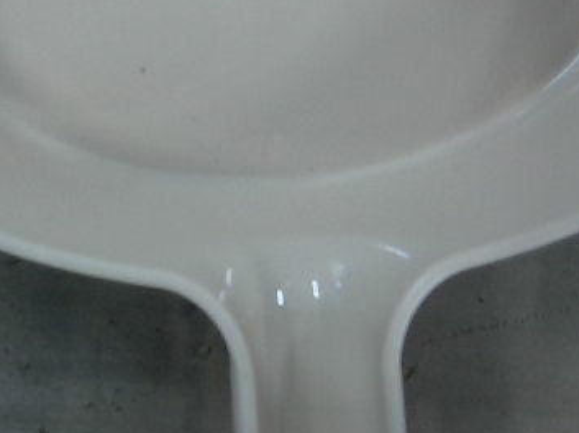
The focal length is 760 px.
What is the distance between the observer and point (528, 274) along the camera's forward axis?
208 millimetres

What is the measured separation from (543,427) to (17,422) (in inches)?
5.67

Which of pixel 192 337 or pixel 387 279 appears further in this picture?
pixel 192 337

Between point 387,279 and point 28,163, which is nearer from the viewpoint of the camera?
point 387,279

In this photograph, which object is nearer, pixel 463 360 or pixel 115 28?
pixel 115 28

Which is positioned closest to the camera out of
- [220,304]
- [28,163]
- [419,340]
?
[220,304]

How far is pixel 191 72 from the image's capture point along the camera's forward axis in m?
0.191

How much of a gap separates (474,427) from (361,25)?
111 millimetres

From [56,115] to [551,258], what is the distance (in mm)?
134

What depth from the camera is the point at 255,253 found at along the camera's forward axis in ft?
0.543

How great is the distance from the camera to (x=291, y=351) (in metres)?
0.151

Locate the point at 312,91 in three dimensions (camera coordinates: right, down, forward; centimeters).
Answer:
(0.6, -3.1, 19.5)

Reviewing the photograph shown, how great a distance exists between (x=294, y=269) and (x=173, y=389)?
64 mm

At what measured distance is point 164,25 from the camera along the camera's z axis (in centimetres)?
18.9

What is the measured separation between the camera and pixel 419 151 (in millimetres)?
200

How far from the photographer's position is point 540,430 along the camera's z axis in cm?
21.4

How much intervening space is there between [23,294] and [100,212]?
4.2cm

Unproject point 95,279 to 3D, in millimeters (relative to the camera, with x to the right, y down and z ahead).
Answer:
(-51, 17, 197)

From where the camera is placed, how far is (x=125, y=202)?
183 millimetres

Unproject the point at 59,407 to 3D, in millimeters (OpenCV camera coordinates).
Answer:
(-62, 52, 201)

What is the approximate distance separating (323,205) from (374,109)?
28 millimetres

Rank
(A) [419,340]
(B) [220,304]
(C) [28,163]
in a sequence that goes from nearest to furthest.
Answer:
(B) [220,304] → (C) [28,163] → (A) [419,340]

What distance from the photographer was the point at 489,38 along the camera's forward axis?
19.8 cm
